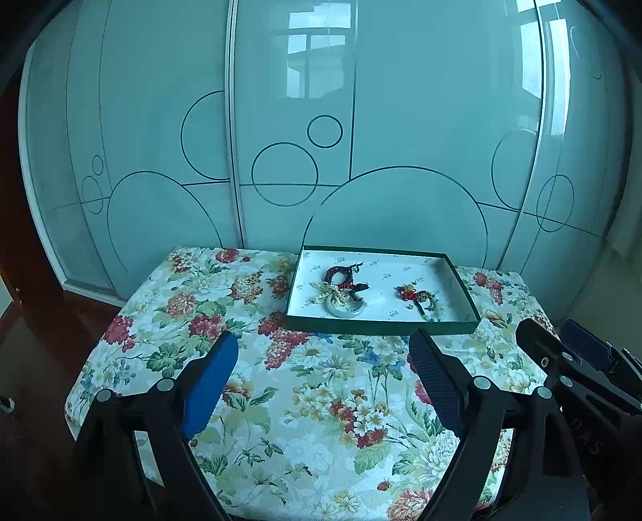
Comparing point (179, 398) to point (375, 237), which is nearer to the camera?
point (179, 398)

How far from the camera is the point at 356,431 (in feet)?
0.826

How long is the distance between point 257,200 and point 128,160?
428 mm

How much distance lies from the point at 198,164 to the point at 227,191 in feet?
0.335

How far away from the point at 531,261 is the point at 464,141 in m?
0.498

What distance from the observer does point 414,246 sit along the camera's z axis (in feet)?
1.909

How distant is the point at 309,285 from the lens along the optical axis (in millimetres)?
474

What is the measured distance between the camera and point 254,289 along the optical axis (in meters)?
0.461

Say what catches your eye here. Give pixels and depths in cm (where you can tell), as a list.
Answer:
- sliding doors (289, 120): 43.7 cm
- tray (383, 324): 36.1 cm
- table (192, 321): 38.5 cm
- bead bracelet (425, 301)
- bangle (346, 312)

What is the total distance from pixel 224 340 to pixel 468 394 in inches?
4.05

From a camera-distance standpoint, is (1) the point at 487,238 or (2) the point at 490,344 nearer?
(2) the point at 490,344

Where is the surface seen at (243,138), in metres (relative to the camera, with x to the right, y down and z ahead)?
(-0.174, -0.281, 0.463)

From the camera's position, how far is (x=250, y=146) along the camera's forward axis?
0.474 m

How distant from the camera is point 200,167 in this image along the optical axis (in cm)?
50.4

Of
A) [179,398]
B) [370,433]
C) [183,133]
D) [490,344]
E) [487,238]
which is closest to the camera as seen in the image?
[179,398]

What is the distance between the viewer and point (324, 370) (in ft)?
1.072

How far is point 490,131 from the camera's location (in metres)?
0.391

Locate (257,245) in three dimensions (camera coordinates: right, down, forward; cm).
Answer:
(-17.3, -5.8, 62.2)
